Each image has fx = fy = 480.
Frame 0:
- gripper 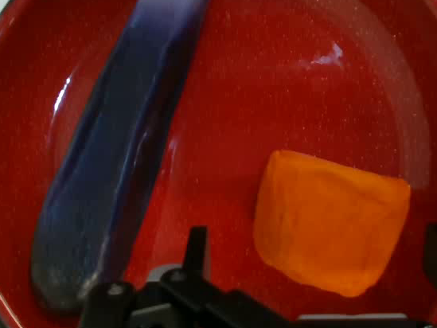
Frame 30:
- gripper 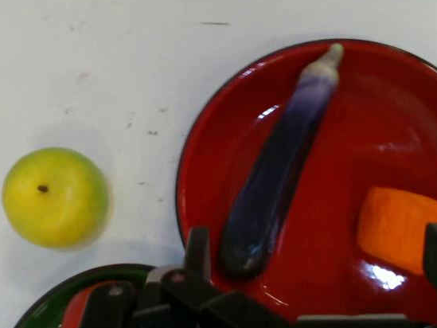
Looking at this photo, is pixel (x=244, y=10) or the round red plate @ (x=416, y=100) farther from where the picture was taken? pixel (x=244, y=10)
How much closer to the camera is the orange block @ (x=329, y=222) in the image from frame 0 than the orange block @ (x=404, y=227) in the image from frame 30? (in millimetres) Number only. 139
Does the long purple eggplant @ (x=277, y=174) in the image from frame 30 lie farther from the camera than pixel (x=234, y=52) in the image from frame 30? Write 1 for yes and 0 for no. 0
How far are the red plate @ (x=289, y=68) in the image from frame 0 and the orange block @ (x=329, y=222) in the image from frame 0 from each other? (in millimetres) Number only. 98
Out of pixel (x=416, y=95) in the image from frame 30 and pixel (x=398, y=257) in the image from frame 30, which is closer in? pixel (x=398, y=257) in the image from frame 30
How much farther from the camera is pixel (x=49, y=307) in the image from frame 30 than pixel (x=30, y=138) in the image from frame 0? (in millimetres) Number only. 130
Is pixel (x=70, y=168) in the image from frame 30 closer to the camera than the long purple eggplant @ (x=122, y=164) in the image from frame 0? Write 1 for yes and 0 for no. 0
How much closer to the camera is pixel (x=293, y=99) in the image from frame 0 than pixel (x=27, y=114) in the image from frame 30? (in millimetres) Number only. 241
